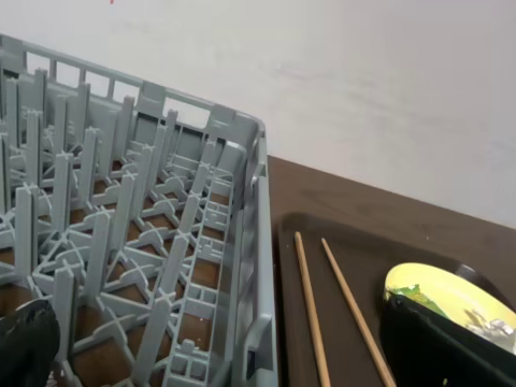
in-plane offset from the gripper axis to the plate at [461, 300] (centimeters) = right 29.2 / down 22.0
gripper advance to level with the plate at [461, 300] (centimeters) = 24.1
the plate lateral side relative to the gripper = right
